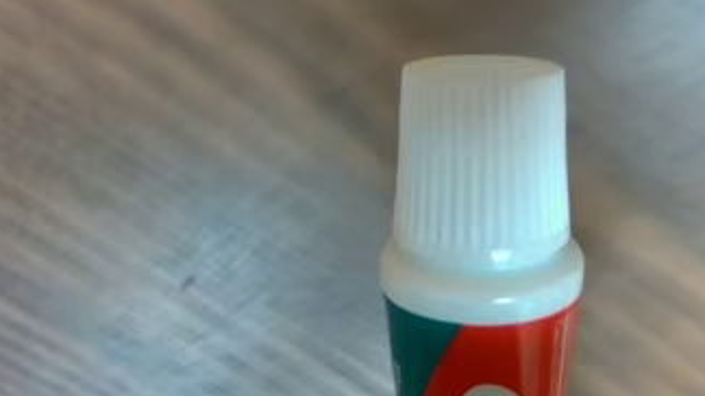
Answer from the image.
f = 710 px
Question: What depth would a depth sensor at the camera report for point (x=270, y=183)?
Answer: 11.7cm.

Question: How far is point (x=464, y=262) from where the picture was taken?
Answer: The camera is 6.5cm from point (x=464, y=262).

Question: Please report the distance between the lens and point (x=72, y=27).
Answer: Close to 11.4cm.

Question: How far back from the lens is point (x=492, y=233)?
Answer: 6.5cm or so.

Question: Point (x=270, y=183) and point (x=464, y=262): distance?
Answer: That's roughly 5.8cm.

Question: What is the true 3D distance from point (x=368, y=242) to point (x=573, y=227)?
Answer: Best guess: 3.4cm.

Question: depth of point (x=573, y=227)
Answer: Around 11.0cm.

